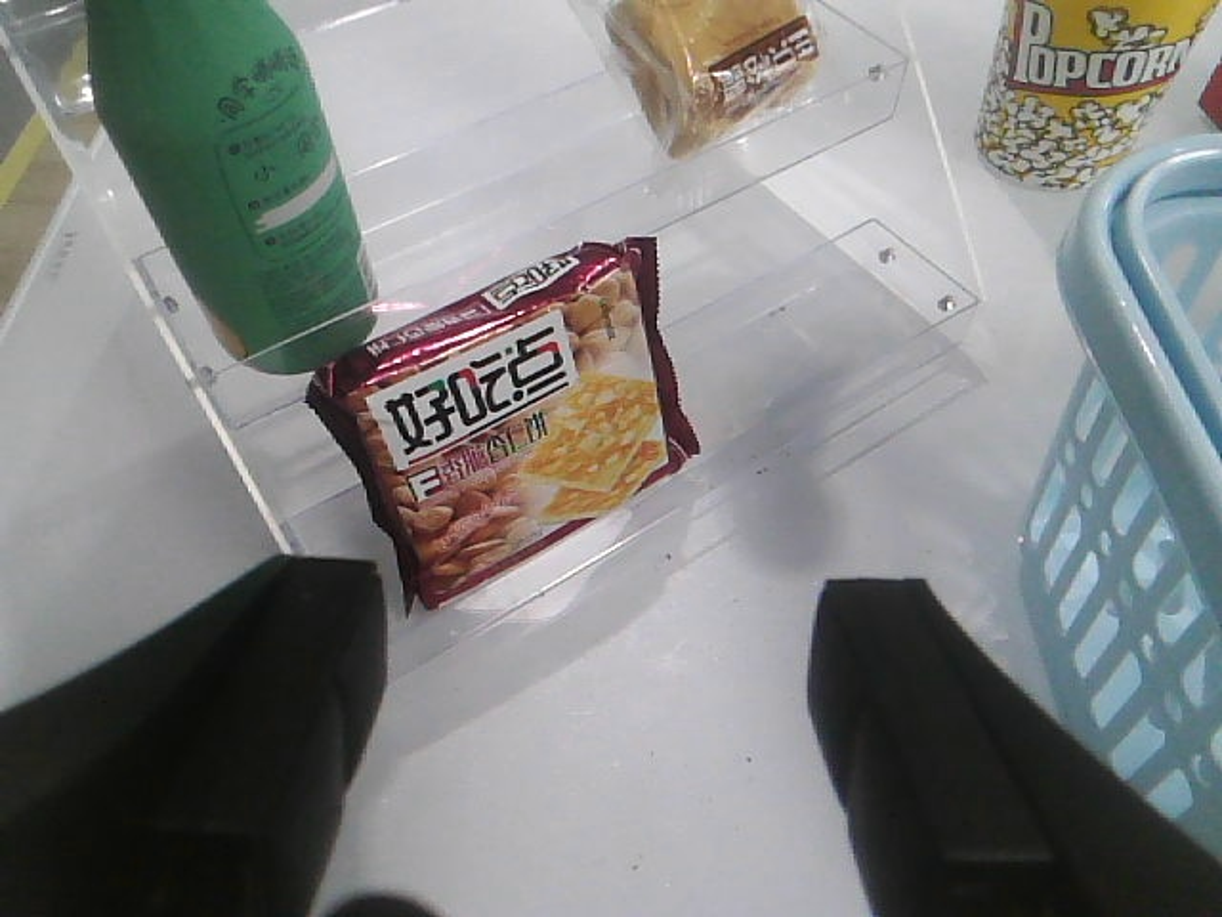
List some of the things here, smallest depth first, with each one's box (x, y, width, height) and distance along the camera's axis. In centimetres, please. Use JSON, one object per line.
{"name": "blue plastic basket", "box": [1022, 136, 200, 720], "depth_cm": 31.5}
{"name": "brown snack package", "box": [307, 239, 392, 369], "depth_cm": 36.6}
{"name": "brown snack package", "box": [607, 0, 212, 157], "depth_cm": 40.3}
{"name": "popcorn container", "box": [976, 0, 242, 189], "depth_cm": 53.0}
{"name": "clear acrylic shelf", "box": [0, 0, 976, 672], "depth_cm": 63.4}

